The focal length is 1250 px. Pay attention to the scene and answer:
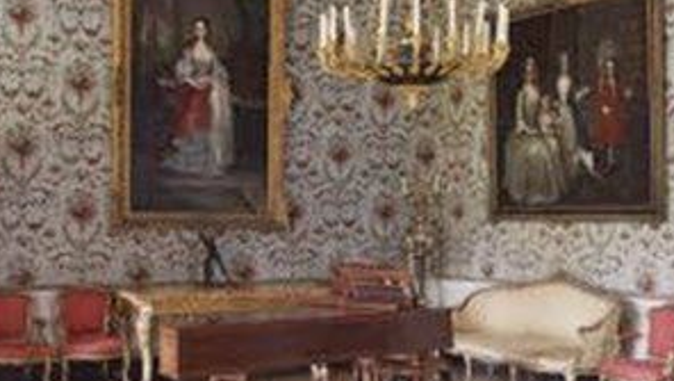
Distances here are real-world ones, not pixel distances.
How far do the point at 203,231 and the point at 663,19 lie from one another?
4.94 metres

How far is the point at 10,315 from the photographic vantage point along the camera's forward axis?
11.2 m

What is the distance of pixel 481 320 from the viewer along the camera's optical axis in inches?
447

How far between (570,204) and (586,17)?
161 centimetres

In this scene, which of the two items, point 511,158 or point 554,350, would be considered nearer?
point 554,350

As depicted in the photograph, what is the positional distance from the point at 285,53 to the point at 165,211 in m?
1.97

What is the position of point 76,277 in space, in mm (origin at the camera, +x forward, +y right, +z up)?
(11690, -2345, -775)

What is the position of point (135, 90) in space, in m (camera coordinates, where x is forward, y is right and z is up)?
(11.87, -1.87, 0.94)

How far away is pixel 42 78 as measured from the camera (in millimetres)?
11594

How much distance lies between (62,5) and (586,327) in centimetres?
558

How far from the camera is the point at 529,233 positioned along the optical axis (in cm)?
1128

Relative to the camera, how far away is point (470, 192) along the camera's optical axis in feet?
40.2

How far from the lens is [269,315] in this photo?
852cm

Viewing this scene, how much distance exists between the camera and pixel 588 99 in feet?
34.1

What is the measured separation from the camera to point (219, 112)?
12.2 m

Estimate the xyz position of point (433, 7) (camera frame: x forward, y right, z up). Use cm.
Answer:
(1297, 101, 191)

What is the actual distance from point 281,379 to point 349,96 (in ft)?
10.1

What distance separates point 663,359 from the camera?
29.7 ft

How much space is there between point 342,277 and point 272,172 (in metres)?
1.36

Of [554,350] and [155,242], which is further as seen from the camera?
[155,242]
